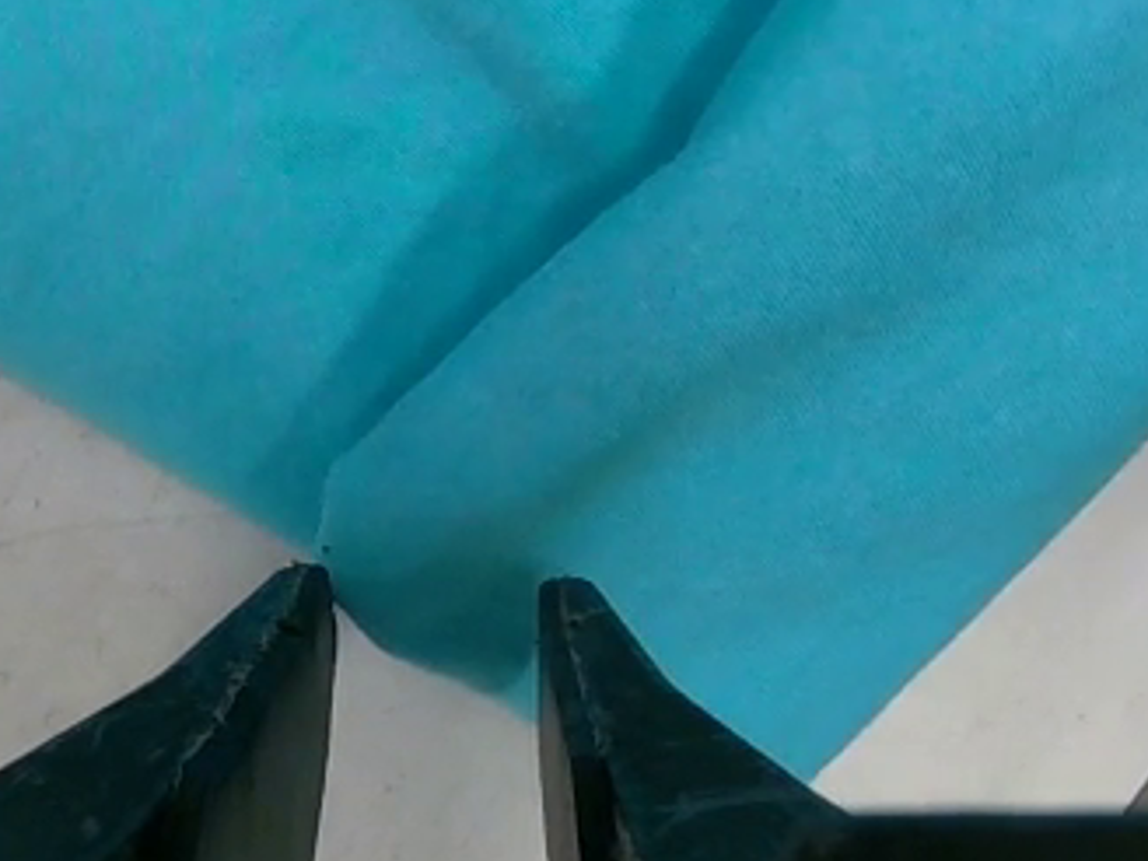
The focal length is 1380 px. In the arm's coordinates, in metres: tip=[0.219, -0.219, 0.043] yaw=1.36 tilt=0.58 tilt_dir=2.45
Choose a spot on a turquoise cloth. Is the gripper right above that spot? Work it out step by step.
Turquoise cloth: at (666, 99)
Going straight down, the gripper lands at: (415, 579)
Offset right in the picture ≈ 0.035 m
Offset up in the picture ≈ 0.050 m
Picture right, in the arm's axes = (cos(yaw), sin(yaw)) = (cos(1.36), sin(1.36)) = (0.209, 0.978)
Picture up, in the arm's axes = (-sin(yaw), cos(yaw)) = (-0.978, 0.209)
Move = offset right * picture right + offset up * picture up = 0.035 * (0.209, 0.978) + 0.050 * (-0.978, 0.209) = (-0.042, 0.045) m
Goal = tip + move = (0.219, -0.219) + (-0.042, 0.045) = (0.177, -0.174) m
Distance to move = sqrt((-0.042)^2 + 0.045^2) = 0.062 m
Lined up (within 0.02 m)? 0.062 >= 0.02, so no
